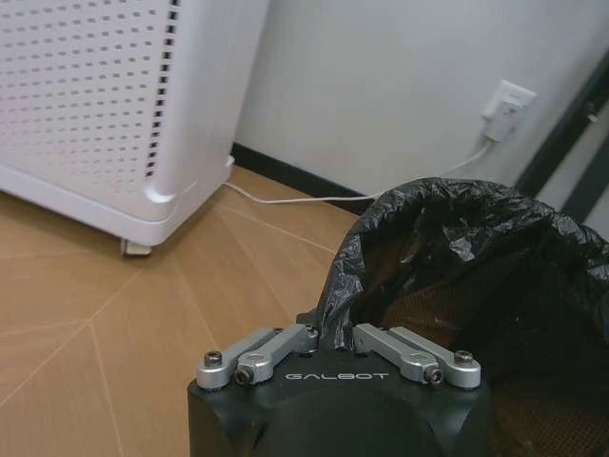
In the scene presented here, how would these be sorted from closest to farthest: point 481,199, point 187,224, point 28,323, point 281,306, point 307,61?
point 481,199 → point 28,323 → point 281,306 → point 187,224 → point 307,61

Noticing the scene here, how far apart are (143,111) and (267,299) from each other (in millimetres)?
344

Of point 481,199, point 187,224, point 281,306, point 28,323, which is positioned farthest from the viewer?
point 187,224

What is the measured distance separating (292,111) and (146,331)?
2.124ft

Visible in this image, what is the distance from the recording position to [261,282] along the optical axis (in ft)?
2.185

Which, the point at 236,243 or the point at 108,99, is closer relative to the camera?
the point at 108,99

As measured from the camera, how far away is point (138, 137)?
0.472 m

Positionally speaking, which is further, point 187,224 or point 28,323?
point 187,224

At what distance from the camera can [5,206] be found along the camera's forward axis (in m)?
0.602

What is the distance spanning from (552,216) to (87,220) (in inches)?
22.31

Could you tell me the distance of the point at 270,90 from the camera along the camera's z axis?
3.042 feet

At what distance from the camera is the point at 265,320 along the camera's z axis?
0.594 metres

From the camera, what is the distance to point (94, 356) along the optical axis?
17.52 inches

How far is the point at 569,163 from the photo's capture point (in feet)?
2.877

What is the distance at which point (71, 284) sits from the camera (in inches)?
20.47

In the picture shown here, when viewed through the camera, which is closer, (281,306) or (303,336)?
(303,336)

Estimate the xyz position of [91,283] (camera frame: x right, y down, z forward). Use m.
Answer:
(-0.307, 0.070, 0.534)

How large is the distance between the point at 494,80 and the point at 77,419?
954mm

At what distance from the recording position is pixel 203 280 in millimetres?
619

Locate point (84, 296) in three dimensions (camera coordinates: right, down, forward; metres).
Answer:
(-0.304, 0.085, 0.510)

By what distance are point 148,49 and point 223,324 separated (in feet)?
1.223

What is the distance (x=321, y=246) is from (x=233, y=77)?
39.7 cm

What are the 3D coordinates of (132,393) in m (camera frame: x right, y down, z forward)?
(-0.198, 0.181, 0.424)
